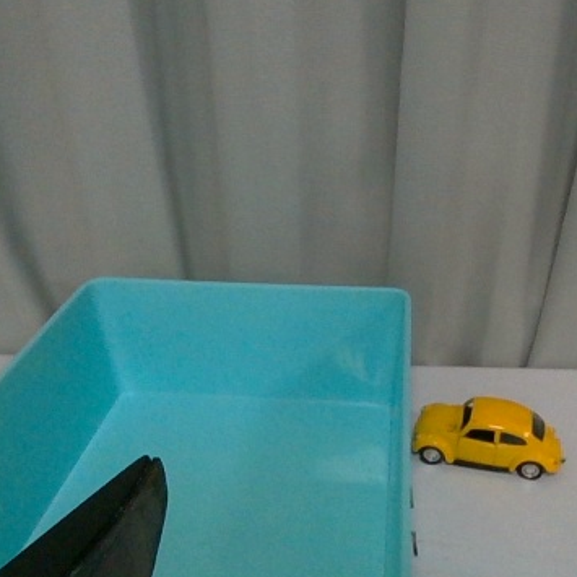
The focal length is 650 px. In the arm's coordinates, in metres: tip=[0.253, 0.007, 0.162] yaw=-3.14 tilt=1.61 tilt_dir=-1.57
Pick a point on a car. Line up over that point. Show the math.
Car: at (491, 433)
Where the gripper would land: below the picture
Error right in the picture ~ 0.086 m
Error up in the picture ~ 0.278 m
Picture right, in the arm's axes = (cos(yaw), sin(yaw)) = (cos(-3.14), sin(-3.14)) = (-1.000, -0.002)
Picture up, in the arm's axes = (-sin(yaw), cos(yaw)) = (0.002, -1.000)
Move = error right * picture right + error up * picture up = 0.086 * (-1.000, -0.002) + 0.278 * (0.002, -1.000) = (-0.085, -0.278) m
New position = tip + move = (0.253, 0.007) + (-0.085, -0.278) = (0.168, -0.271) m
Distance to move = sqrt((-0.085)**2 + (-0.278)**2) = 0.291 m
Lined up before moving (within 0.02 m)? 0.291 >= 0.02, so no
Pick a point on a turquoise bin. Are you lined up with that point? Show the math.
Turquoise bin: at (267, 392)
Where the gripper would land: below the picture
Error right in the picture ~ -0.076 m
Error up in the picture ~ 0.355 m
Picture right, in the arm's axes = (cos(yaw), sin(yaw)) = (cos(-3.14), sin(-3.14)) = (-1.000, -0.002)
Picture up, in the arm's axes = (-sin(yaw), cos(yaw)) = (0.002, -1.000)
Move = error right * picture right + error up * picture up = -0.076 * (-1.000, -0.002) + 0.355 * (0.002, -1.000) = (0.077, -0.355) m
New position = tip + move = (0.253, 0.007) + (0.077, -0.355) = (0.330, -0.348) m
Distance to move = sqrt(0.077**2 + (-0.355)**2) = 0.363 m
Lined up (within 0.02 m)? 0.363 >= 0.02, so no
